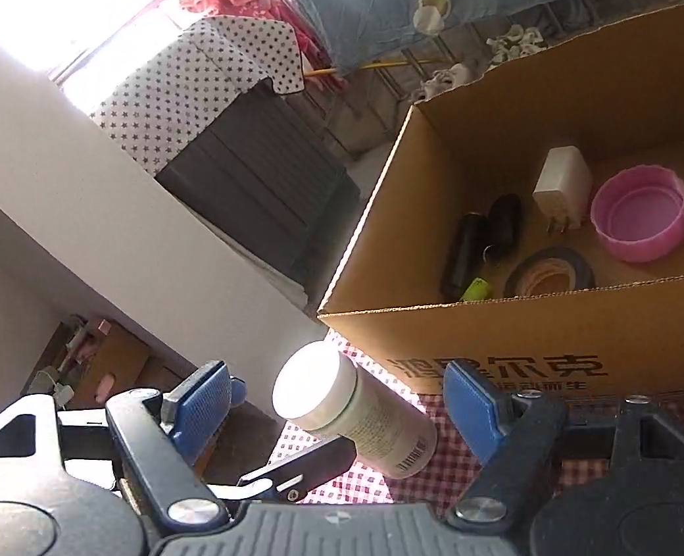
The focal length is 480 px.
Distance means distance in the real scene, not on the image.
### Based on this photo, what's the distance between the point at (172, 99) and the point at (74, 489)?
1.16 m

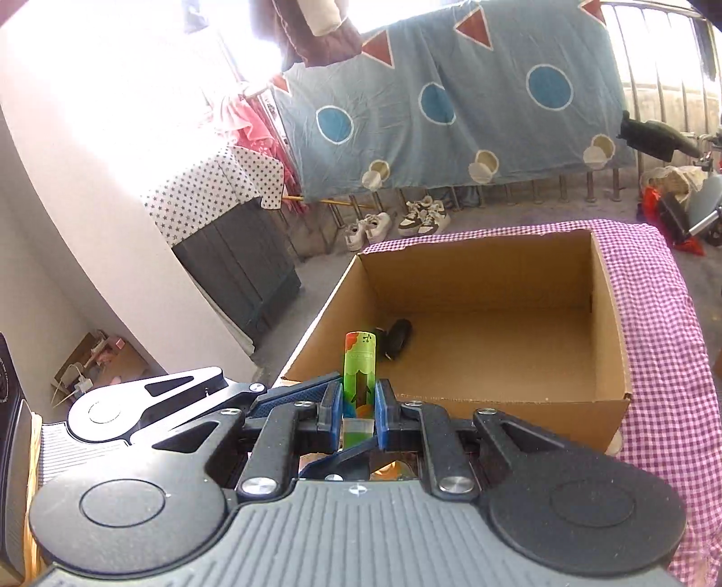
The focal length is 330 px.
### Based on this photo, what's the distance between the point at (276, 342) and the point at (449, 123)?
1.17 m

